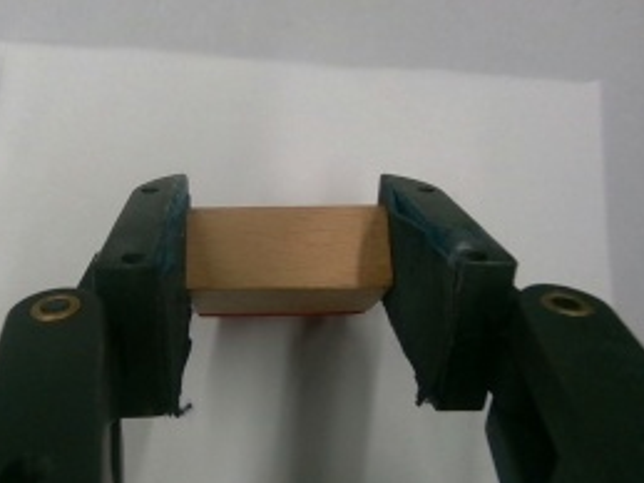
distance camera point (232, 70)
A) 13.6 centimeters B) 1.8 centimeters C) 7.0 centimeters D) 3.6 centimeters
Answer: A) 13.6 centimeters
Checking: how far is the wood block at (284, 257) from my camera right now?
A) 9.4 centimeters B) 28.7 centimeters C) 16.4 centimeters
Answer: A) 9.4 centimeters
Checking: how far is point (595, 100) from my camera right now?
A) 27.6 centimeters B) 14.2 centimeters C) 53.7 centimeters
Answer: B) 14.2 centimeters
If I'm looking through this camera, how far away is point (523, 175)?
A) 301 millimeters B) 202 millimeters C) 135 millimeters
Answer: C) 135 millimeters
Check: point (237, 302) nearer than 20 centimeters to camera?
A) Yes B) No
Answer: A) Yes
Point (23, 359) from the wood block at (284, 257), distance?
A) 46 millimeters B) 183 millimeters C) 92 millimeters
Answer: A) 46 millimeters
